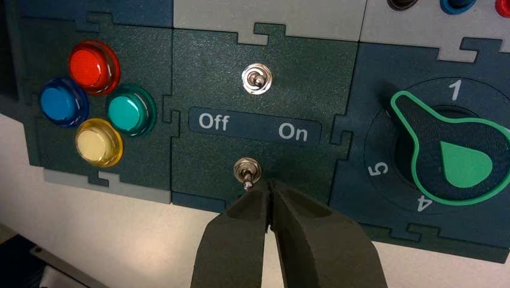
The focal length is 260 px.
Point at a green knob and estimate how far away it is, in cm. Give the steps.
Location: (451, 153)
Opposite edges: (430, 197), (458, 119)
Size in pixels = sqrt((458 - 430)**2 + (197 - 119)**2) = 83 px
Actual size ~ 3.7 cm
Distance = focal length * actual size / size in pixels = 260 * 3.7 / 83 = 11.6 cm
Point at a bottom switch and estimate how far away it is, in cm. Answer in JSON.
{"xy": [248, 173], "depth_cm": 15.1}
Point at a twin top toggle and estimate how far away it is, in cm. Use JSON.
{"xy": [257, 78], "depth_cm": 13.9}
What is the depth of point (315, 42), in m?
0.13
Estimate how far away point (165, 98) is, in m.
0.15
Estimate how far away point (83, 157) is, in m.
0.16
